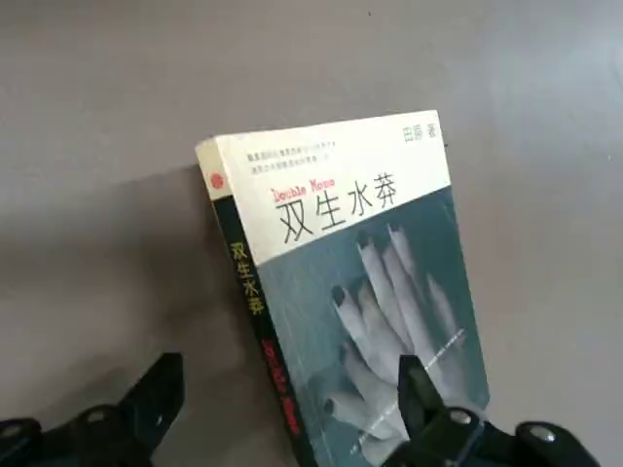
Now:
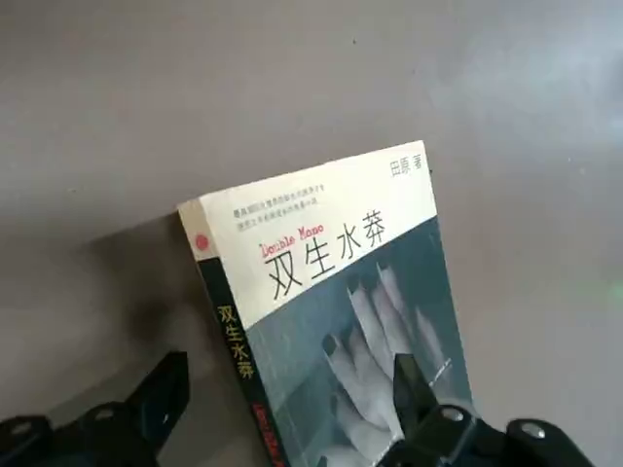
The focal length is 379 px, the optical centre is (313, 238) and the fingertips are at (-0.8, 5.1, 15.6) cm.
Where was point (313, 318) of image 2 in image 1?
[322, 266]
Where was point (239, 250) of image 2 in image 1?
[252, 192]
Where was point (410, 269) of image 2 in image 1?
[422, 236]
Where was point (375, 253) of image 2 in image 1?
[386, 214]
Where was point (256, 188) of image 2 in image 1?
[269, 136]
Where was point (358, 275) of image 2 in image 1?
[369, 233]
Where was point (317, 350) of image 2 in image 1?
[326, 298]
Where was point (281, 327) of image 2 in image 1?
[291, 269]
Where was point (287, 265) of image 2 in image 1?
[298, 212]
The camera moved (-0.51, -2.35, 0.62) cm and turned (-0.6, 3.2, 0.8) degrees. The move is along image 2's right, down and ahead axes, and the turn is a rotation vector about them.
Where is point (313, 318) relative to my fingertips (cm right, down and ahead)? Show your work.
In image 1: (322, 266)
Lens distortion: small
Without the rotation = (322, 266) rotated by (0.6, -3.2, -0.8) degrees = (301, 262)
Shift in y = 262 - 318 = -56 px
Pixels from centre = 262 - 238 = 24 px
Depth = (focal length * move down - pixels from centre * move ahead) / shift = (379 * (-2.35) - 24 * 0.62) / (-56) = (-890.65 - 14.88) / (-56) = -905.53 / (-56) = 16.2 cm
Right of the camera = (x - centre x) * depth / focal length = (313 - 313) * 16.2 / 379 = 0.0 cm
Down from the camera = (y - centre y) * depth / focal length = (318 - 238) * 16.2 / 379 = 3.4 cm
Offset = (right, down, depth) - fingertips = (0.0, 3.4, 16.2) - (-0.8, 5.1, 15.6) = (0.8, -1.7, 0.6) cm
Between the fingers? maybe
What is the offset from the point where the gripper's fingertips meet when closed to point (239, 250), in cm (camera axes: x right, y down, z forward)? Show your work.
In image 1: (252, 192)
Lens distortion: small
Without the rotation = (252, 192) rotated by (0.6, -3.2, -0.8) degrees = (229, 188)
Shift in y = 188 - 250 = -62 px
Pixels from centre = 188 - 238 = -50 px
Depth = (focal length * move down - pixels from centre * move ahead) / shift = (379 * (-2.35) - (-50) * 0.62) / (-62) = (-890.65 - (-31)) / (-62) = -859.65 / (-62) = 13.9 cm
Right of the camera = (x - centre x) * depth / focal length = (239 - 313) * 13.9 / 379 = -2.7 cm
Down from the camera = (y - centre y) * depth / focal length = (250 - 238) * 13.9 / 379 = 0.4 cm
Offset = (right, down, depth) - fingertips = (-2.7, 0.4, 13.9) - (-0.8, 5.1, 15.6) = (-1.9, -4.7, -1.7) cm
Between the fingers? no
